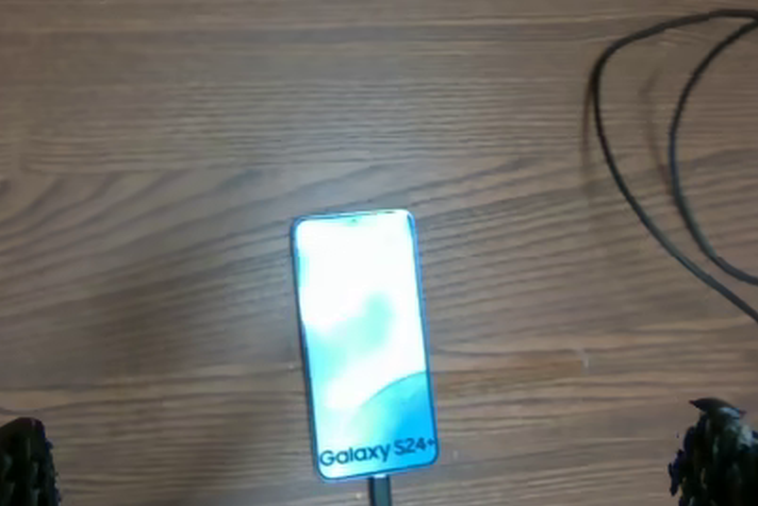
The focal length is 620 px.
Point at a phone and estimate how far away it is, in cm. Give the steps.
Pixel: (353, 246)
Edge pixels: (350, 214), (378, 473)
Apparent size = √((378 − 350)² + (473 − 214)²) = 261 px
Actual size ≈ 15.7 cm
Distance from the camera = focal length × actual size ÷ apparent size = 620 × 15.7 ÷ 261 = 37.3 cm
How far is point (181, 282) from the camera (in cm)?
36.9
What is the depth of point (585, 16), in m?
0.43
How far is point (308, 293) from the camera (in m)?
0.37
